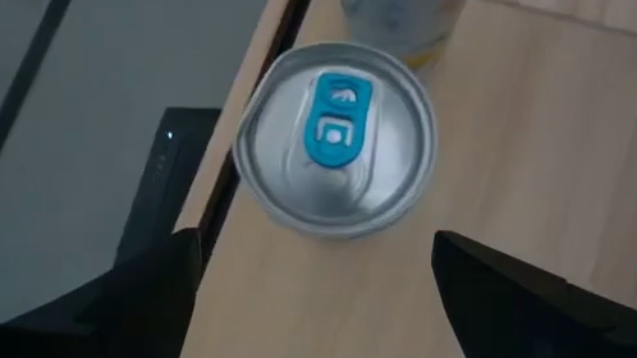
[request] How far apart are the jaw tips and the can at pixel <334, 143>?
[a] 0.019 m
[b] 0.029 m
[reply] [b]
